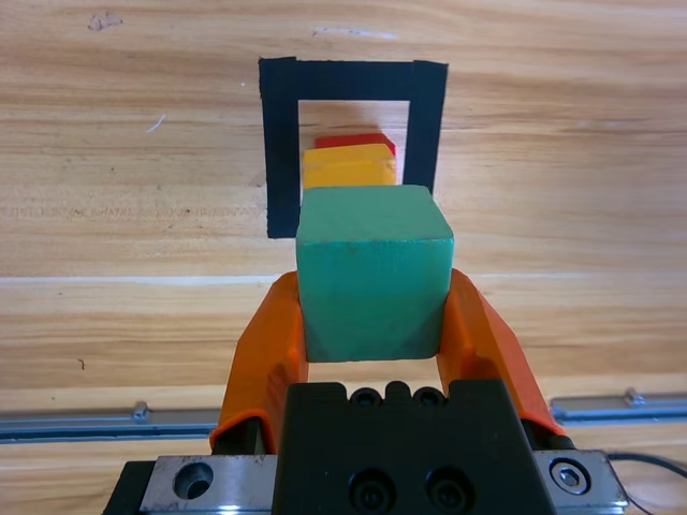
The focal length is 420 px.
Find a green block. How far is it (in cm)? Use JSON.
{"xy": [373, 244], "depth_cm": 10.2}
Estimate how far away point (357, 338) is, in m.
0.116
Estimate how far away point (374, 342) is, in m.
0.117
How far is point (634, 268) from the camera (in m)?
0.294
